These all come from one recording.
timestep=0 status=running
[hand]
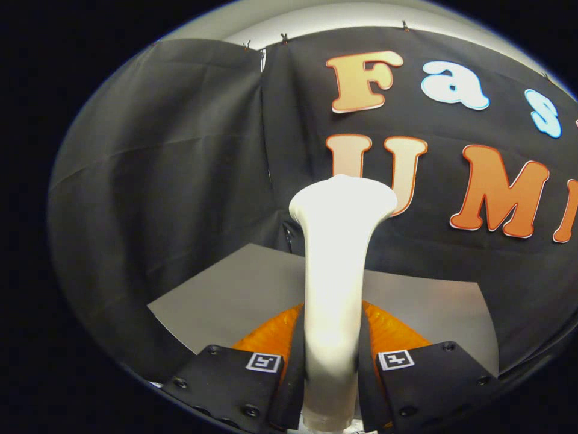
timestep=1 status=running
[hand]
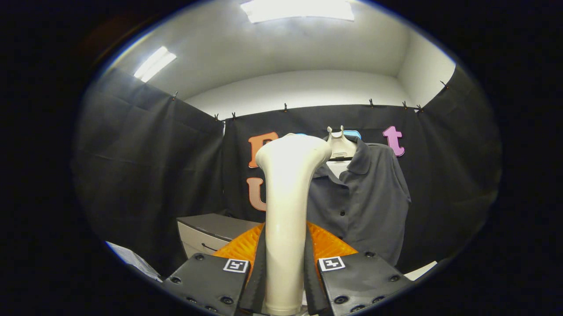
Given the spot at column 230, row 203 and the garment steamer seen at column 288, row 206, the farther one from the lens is the spot at column 230, row 203.
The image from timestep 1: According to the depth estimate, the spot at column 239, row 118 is 143.3 cm from the camera.
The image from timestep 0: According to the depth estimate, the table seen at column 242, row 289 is 30.8 cm from the camera.
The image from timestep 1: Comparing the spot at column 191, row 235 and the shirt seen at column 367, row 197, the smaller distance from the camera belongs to the shirt seen at column 367, row 197.
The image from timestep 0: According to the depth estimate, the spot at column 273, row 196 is 90.2 cm from the camera.
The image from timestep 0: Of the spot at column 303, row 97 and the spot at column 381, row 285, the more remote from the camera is the spot at column 303, row 97.
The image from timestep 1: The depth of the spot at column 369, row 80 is 158.7 cm.
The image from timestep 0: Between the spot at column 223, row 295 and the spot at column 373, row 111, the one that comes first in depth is the spot at column 223, row 295.
